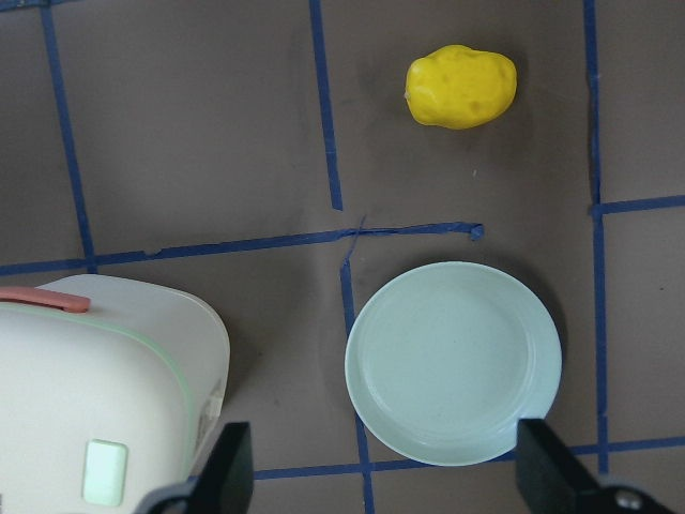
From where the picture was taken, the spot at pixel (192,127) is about forty-six centimetres away.
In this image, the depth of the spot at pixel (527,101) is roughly forty-four centimetres.
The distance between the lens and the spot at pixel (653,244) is forty-six centimetres.
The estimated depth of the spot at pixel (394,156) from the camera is forty-five centimetres.
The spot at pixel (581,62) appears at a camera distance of forty-four centimetres.
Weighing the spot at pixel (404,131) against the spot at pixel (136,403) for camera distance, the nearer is the spot at pixel (136,403).
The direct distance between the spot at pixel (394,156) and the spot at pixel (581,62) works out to eighteen centimetres.
